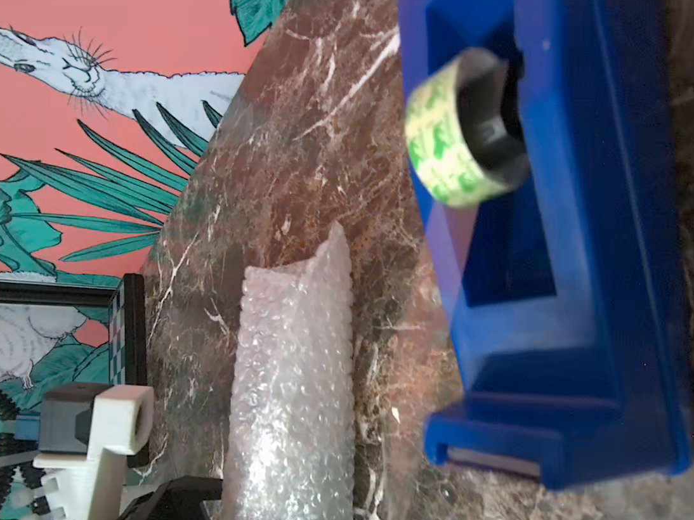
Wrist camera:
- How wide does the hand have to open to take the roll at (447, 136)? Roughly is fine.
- That'd be about 3 cm.
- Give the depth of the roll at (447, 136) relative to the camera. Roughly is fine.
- Somewhere near 11 cm.
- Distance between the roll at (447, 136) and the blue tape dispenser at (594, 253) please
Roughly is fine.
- The distance is about 5 cm.
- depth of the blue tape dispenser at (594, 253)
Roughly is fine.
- I'd estimate 10 cm.
